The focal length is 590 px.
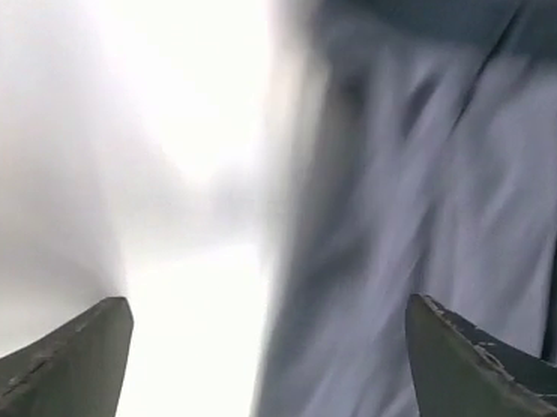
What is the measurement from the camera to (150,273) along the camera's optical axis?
0.144m

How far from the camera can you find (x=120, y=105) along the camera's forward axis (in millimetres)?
131

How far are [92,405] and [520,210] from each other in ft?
0.491

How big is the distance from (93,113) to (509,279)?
149 millimetres

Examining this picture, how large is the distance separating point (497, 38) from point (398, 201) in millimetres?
58

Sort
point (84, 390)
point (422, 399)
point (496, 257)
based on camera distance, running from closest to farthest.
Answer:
point (84, 390) < point (422, 399) < point (496, 257)

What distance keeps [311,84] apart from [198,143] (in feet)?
0.110

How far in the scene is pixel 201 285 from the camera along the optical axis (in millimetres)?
151

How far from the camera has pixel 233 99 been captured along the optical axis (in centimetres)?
14.3

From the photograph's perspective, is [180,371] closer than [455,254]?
Yes

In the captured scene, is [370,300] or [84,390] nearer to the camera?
[84,390]

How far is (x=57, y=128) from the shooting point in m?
0.126

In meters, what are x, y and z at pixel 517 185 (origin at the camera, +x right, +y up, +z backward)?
(0.079, 0.008, -0.195)

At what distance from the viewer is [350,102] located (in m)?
0.158

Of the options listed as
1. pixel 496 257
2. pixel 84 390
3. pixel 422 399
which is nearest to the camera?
pixel 84 390

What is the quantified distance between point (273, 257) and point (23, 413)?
0.275ft

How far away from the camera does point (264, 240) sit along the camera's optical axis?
15.6 centimetres

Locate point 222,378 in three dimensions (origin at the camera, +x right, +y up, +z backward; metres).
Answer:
(-0.016, -0.047, -0.161)

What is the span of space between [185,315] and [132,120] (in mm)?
52

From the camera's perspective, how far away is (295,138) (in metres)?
0.153

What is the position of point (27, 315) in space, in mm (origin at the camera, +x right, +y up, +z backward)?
(-57, -24, -131)

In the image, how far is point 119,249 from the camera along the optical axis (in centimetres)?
13.8

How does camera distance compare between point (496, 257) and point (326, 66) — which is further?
point (496, 257)
